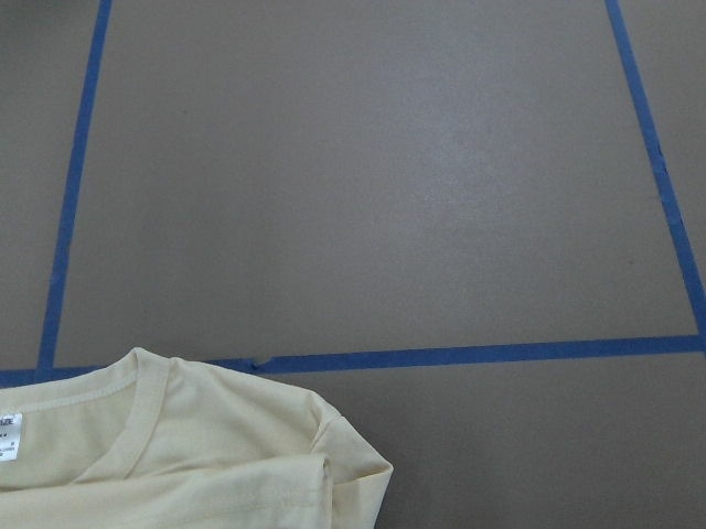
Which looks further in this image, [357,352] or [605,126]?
[605,126]

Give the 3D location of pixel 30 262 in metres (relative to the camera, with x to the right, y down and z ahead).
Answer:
(-0.211, 0.000, 0.332)

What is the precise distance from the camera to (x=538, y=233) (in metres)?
0.326

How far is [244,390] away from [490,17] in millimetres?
326

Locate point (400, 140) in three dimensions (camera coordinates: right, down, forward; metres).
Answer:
(0.032, -0.085, 0.354)

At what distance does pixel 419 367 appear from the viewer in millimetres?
299

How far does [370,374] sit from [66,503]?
0.179 m

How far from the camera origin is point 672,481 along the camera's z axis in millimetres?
271

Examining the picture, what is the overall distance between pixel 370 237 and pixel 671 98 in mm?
237

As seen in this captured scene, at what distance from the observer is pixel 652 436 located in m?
0.280

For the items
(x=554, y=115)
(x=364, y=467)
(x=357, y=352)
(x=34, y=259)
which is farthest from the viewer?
(x=554, y=115)

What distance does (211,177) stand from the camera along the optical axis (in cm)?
34.9

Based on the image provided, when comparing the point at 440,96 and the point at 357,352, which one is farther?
the point at 440,96

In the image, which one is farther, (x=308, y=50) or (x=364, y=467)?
(x=308, y=50)

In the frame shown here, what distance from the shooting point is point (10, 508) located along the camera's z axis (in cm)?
27.6

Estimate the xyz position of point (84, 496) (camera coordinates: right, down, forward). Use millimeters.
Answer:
(-147, 127, 277)

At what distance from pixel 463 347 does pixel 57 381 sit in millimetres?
240

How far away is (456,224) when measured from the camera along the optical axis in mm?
330

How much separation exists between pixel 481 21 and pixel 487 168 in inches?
5.10

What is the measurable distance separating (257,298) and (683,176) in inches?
11.39

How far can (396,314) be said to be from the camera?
31.0 centimetres

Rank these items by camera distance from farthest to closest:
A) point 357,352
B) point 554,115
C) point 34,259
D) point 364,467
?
point 554,115
point 34,259
point 357,352
point 364,467

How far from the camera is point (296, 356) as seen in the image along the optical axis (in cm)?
30.4
